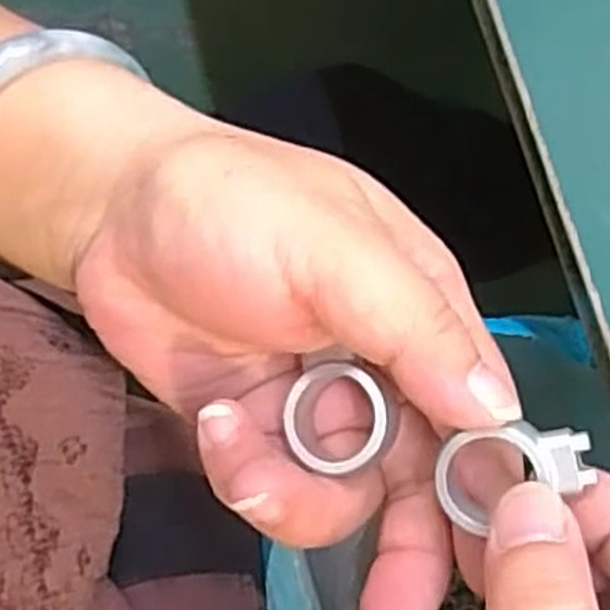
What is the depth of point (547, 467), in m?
0.197
